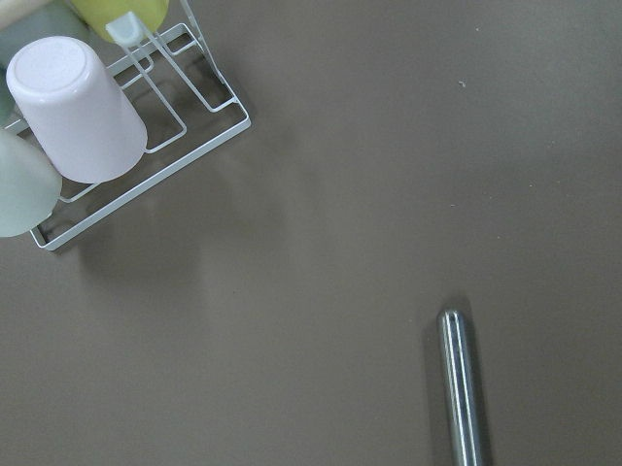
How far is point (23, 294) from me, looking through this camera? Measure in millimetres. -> approx. 412 mm
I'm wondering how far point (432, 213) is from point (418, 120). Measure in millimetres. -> approx. 92 mm
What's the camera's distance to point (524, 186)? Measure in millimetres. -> approx. 412 mm
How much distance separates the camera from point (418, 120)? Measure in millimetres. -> approx. 432 mm
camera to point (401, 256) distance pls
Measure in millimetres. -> approx. 403 mm
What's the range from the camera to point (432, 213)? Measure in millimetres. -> approx. 411 mm
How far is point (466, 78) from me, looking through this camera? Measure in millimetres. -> approx. 439 mm
